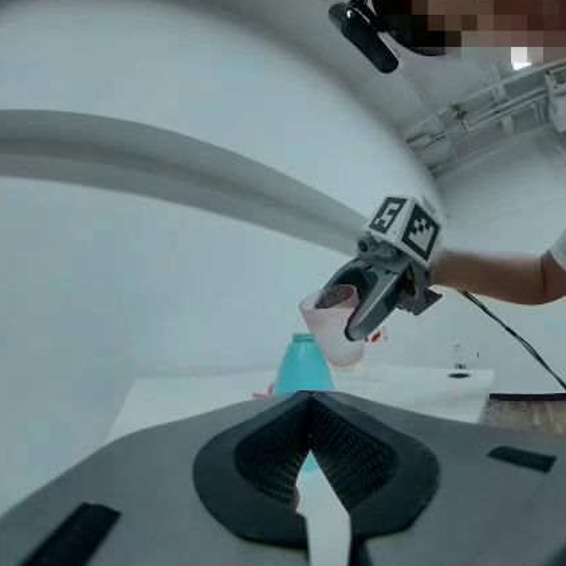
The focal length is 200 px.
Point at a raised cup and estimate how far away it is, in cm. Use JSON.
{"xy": [334, 326], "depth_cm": 24.4}
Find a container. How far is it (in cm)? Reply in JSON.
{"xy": [301, 361], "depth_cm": 20.5}
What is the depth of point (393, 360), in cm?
130.6
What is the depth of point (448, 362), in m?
2.046
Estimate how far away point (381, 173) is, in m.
1.351
